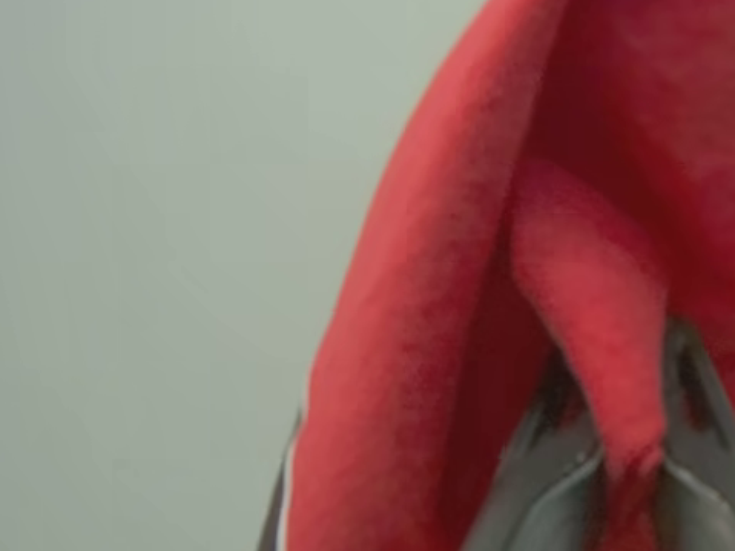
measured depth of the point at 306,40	0.54 m
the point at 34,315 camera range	0.56 m
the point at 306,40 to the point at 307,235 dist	0.13 m
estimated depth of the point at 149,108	0.55 m
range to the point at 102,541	0.55 m
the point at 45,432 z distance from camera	0.56 m
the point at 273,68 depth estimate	0.54 m
